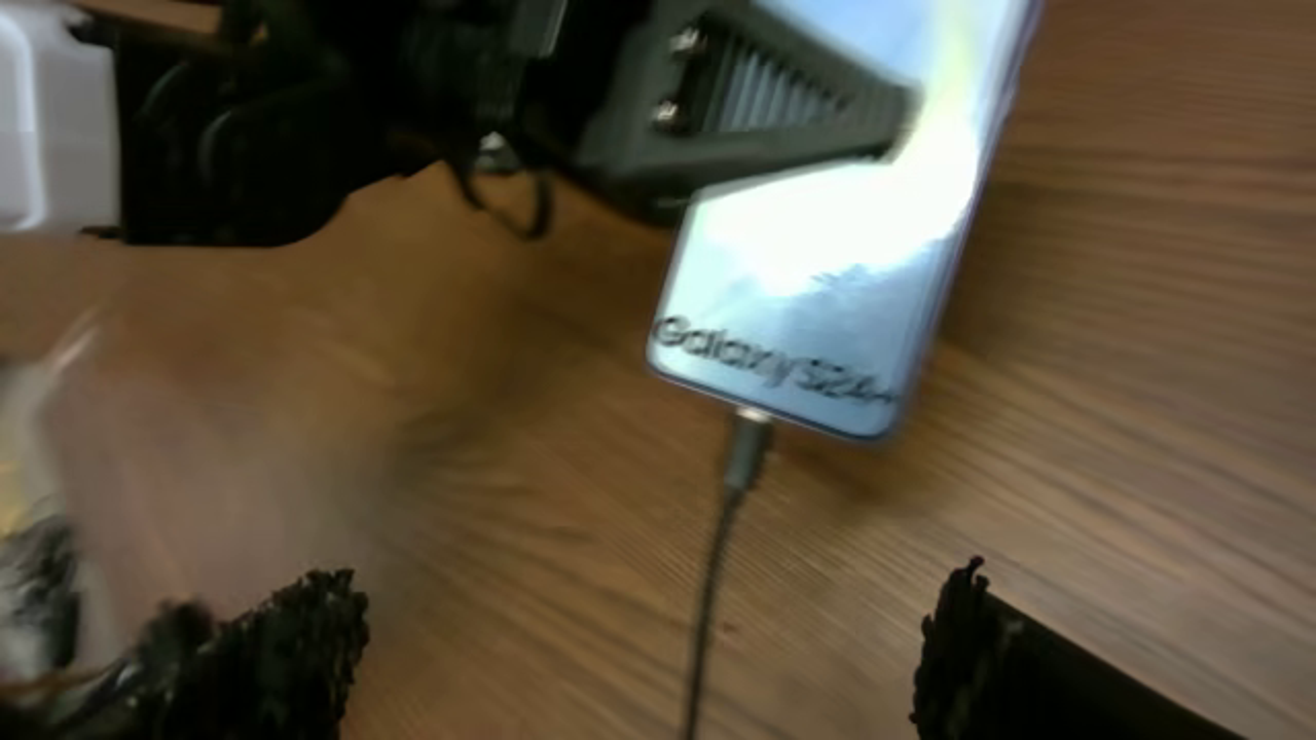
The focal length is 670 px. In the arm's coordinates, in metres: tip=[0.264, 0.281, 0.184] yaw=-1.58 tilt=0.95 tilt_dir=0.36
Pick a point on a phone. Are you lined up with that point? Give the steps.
Phone: at (815, 257)
Going straight down, the gripper lands at: (887, 650)
Gap right in the picture ≈ 0.015 m, after correcting for the viewing angle (in raw pixels, the point is left of the landing spot)
Gap up in the picture ≈ 0.097 m
Picture right, in the arm's axes = (cos(yaw), sin(yaw)) = (cos(-1.58), sin(-1.58)) = (-0.009, -1.000)
Picture up, in the arm's axes = (-sin(yaw), cos(yaw)) = (1.000, -0.009)
Move = gap right × picture right + gap up × picture up = 0.015 × (-0.009, -1.000) + 0.097 × (1.000, -0.009) = (0.097, -0.016) m
Target = tip + move = (0.264, 0.281) + (0.097, -0.016) = (0.361, 0.265) m
Distance to move = √(0.097² + (-0.016)²) = 0.098 m
Lined up (within 0.02 m)? 0.098 ≥ 0.02, so no
